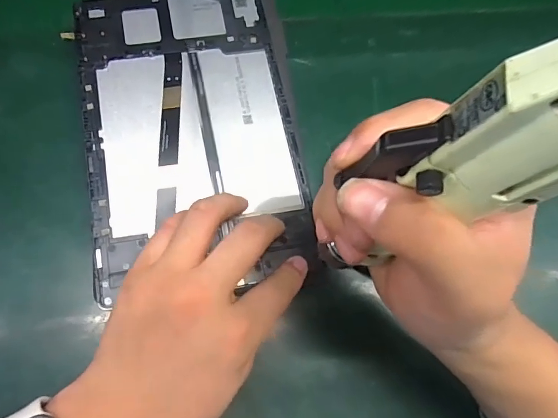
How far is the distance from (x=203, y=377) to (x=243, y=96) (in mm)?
199

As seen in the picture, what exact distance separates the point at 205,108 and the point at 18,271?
6.88 inches

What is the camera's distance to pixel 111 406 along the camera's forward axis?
0.653 feet

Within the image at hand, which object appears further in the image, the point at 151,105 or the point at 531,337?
the point at 151,105

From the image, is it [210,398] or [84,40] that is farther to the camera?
[84,40]

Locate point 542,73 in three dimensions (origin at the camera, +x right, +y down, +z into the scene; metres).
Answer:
(0.063, -0.034, 0.113)

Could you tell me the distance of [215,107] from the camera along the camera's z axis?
0.299 metres

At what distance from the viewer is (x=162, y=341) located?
0.199 metres

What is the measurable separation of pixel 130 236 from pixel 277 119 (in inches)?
5.39

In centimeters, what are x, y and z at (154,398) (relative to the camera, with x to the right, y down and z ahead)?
(-6.2, 9.2, 19.8)

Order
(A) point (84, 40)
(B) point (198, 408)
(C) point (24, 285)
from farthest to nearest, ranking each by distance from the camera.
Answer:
(A) point (84, 40), (C) point (24, 285), (B) point (198, 408)

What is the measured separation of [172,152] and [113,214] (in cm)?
6.0

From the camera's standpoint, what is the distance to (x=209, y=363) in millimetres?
197

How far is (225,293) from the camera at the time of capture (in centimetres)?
20.9

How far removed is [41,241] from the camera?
0.281m

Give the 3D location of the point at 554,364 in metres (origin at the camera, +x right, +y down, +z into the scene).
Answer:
(0.124, 0.072, 0.222)

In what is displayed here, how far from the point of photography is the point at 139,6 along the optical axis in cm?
30.9

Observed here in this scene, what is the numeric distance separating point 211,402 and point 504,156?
164mm

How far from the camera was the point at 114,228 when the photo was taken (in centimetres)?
26.1

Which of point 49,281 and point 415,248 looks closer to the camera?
point 415,248

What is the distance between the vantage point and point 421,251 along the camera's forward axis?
0.153 m

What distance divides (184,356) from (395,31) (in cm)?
32.0

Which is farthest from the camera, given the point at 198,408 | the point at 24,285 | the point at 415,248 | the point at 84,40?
the point at 84,40
